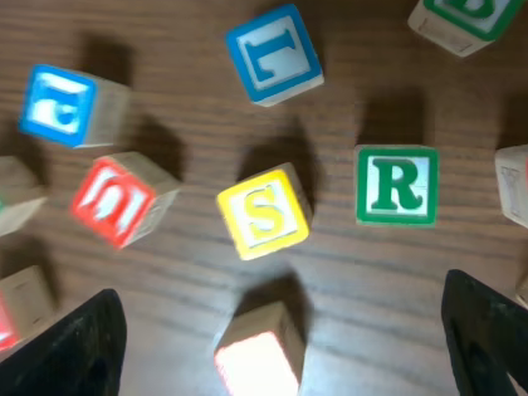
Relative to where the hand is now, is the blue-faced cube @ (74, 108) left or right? left
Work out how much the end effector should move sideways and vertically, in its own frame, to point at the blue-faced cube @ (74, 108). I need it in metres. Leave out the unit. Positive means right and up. (-0.084, 0.022)
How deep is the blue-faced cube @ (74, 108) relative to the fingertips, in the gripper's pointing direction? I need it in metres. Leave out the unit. 0.095
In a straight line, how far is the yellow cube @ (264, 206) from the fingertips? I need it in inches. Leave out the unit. 2.8
